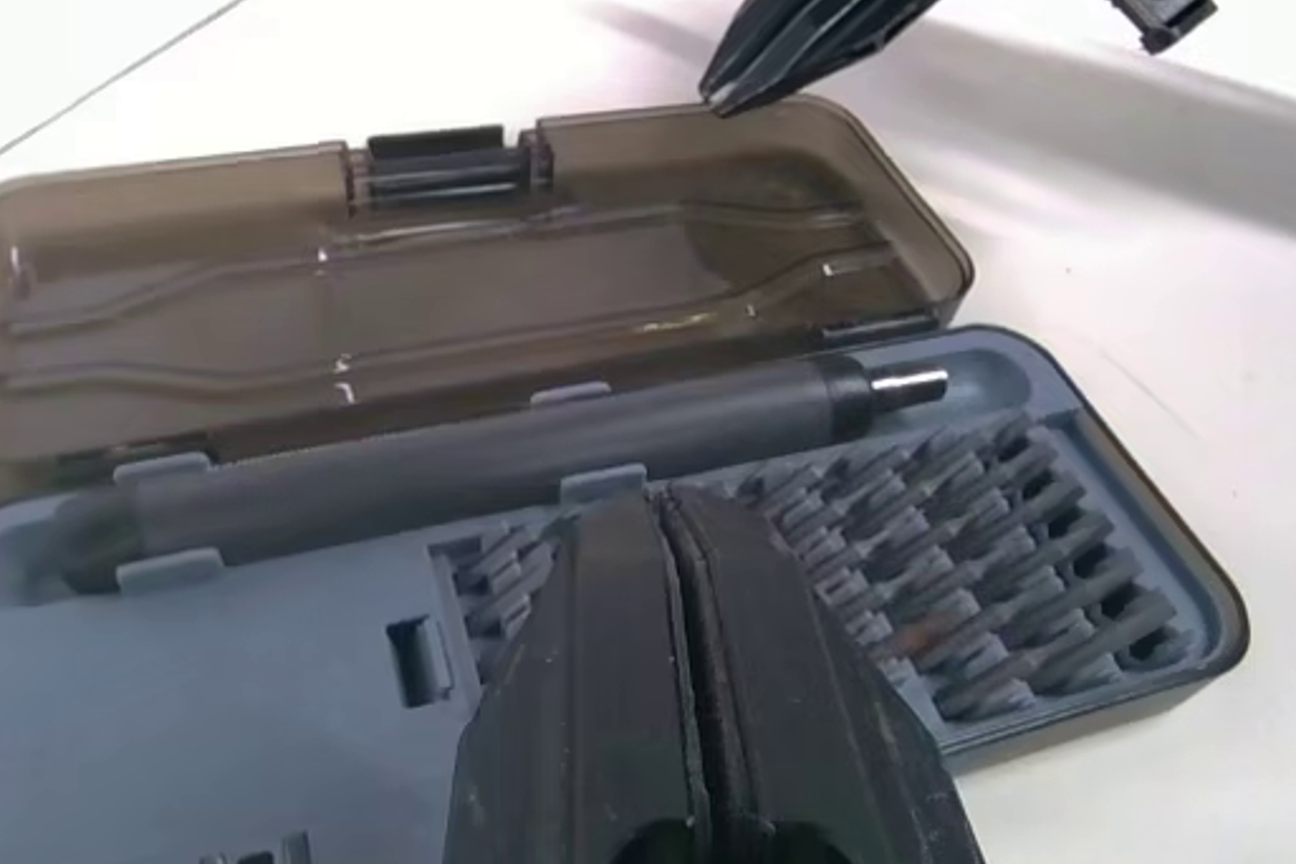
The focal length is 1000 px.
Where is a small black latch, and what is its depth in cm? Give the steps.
Location: (456, 162)
Edge pixels: (369, 173), (528, 157)
Size in pixels = sqrt((528 - 369)**2 + (173 - 157)**2) = 160 px
Real size ~ 3.7 cm
Distance from the camera = focal length * real size / size in pixels = 1000 * 3.7 / 160 = 23.1 cm
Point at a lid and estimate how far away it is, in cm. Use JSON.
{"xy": [238, 306], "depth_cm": 20.9}
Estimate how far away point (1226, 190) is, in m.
0.268
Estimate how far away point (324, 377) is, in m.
0.199
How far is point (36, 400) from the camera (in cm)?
19.0
